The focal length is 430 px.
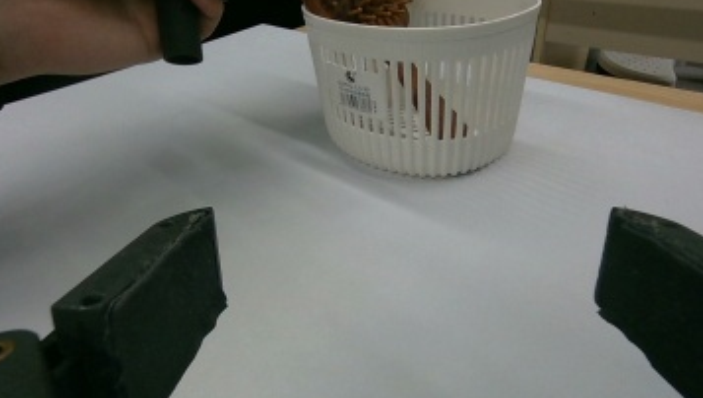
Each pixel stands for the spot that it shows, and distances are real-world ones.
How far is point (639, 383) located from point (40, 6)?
1.114 feet

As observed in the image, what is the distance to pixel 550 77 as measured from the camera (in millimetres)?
446

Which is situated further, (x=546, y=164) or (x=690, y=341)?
(x=546, y=164)

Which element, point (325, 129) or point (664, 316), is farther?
point (325, 129)

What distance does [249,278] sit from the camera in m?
0.23

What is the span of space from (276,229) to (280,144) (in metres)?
0.11

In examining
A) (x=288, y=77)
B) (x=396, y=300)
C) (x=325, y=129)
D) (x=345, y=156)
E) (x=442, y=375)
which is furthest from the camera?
(x=288, y=77)

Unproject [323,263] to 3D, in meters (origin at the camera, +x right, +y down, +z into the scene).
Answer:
(-0.015, 0.035, 0.236)

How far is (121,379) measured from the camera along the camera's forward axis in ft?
0.20

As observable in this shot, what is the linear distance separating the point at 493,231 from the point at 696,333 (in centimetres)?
17.3

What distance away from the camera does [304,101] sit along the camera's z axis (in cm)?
41.5

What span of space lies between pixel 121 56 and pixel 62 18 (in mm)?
34

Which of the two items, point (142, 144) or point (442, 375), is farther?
point (142, 144)

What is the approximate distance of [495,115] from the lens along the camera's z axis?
270 millimetres

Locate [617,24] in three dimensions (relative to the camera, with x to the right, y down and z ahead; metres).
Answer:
(0.791, -0.518, 1.230)

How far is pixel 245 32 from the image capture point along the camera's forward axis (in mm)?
643

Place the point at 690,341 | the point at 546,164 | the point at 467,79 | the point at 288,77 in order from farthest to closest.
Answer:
the point at 288,77 > the point at 546,164 > the point at 467,79 > the point at 690,341

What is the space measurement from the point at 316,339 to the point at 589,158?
227mm

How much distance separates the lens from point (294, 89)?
441 millimetres

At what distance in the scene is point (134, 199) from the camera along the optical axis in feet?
1.00

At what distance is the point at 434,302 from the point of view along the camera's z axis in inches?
8.10

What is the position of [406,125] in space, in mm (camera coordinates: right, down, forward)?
(35, -46, 265)

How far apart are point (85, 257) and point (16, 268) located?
38mm
